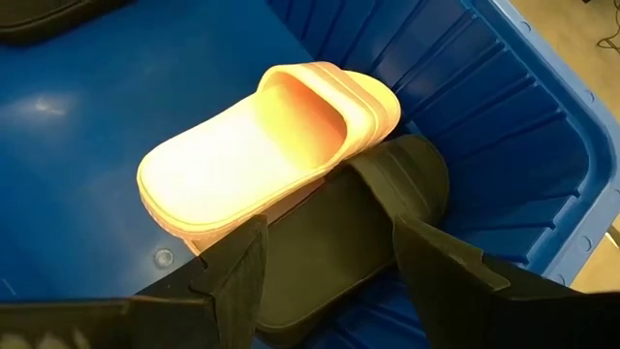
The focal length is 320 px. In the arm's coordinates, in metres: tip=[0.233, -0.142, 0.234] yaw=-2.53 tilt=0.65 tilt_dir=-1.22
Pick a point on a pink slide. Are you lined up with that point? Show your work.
Pink slide: pixel (262, 156)
Going straight down, the gripper lands at: (287, 247)
Gap right in the picture ≈ -0.024 m
Gap up in the picture ≈ 0.065 m
Picture right, in the arm's axes = (cos(yaw), sin(yaw)) = (cos(-2.53), sin(-2.53)) = (-0.819, -0.574)
Picture up, in the arm's axes = (-sin(yaw), cos(yaw)) = (0.574, -0.819)
Move = gap right × picture right + gap up × picture up = -0.024 × (-0.819, -0.574) + 0.065 × (0.574, -0.819) = (0.057, -0.039) m
New position = tip + move = (0.233, -0.142) + (0.057, -0.039) = (0.290, -0.181) m
Length of the move = √(0.057² + (-0.039)²) = 0.069 m
Lined up (within 0.02 m)? 0.069 ≥ 0.02, so no
